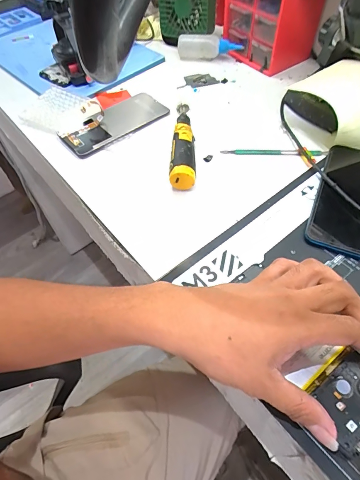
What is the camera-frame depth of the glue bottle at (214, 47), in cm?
58.9
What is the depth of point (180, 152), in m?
0.423
